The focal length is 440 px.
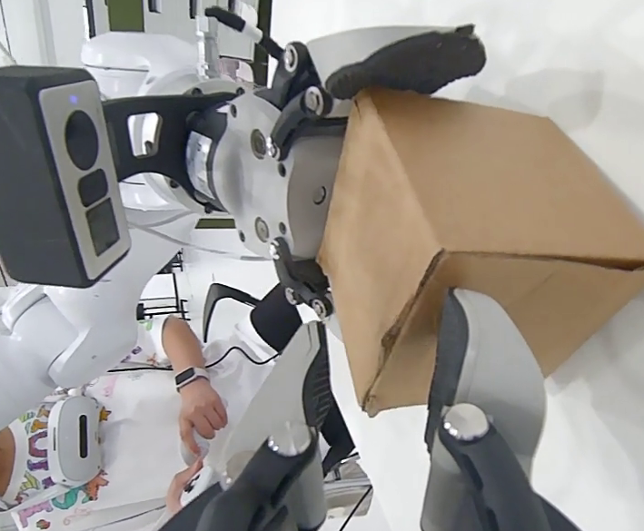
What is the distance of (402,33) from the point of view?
0.13 metres

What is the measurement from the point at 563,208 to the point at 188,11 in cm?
145.5

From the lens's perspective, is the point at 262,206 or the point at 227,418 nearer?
the point at 262,206

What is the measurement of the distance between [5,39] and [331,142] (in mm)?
6658

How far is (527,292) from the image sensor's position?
0.12 meters

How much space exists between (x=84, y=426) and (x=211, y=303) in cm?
37.2

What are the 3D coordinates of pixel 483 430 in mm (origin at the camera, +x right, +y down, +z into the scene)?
(29, 29, 73)

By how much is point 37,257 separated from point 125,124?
81 mm

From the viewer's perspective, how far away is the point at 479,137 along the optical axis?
0.15 meters

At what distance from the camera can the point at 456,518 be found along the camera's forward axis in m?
0.07

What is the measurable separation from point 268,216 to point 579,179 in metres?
0.13

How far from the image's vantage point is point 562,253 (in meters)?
0.11

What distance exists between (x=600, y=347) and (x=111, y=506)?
88.1 cm

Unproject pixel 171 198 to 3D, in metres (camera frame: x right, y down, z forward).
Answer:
(-0.085, -0.039, 0.269)

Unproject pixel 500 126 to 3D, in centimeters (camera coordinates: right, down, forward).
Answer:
(6.4, -5.1, 15.4)

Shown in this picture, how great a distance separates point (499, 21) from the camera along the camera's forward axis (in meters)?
0.19

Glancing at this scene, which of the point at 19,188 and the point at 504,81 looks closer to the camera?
the point at 19,188

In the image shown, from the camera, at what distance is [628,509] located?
0.452 feet

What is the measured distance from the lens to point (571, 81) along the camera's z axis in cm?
15.9

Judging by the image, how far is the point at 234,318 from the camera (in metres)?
1.03

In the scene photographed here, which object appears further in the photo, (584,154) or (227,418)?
(227,418)

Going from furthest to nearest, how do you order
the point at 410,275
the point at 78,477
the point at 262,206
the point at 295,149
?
the point at 78,477 → the point at 262,206 → the point at 295,149 → the point at 410,275

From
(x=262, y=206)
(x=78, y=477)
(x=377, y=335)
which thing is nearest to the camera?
(x=377, y=335)
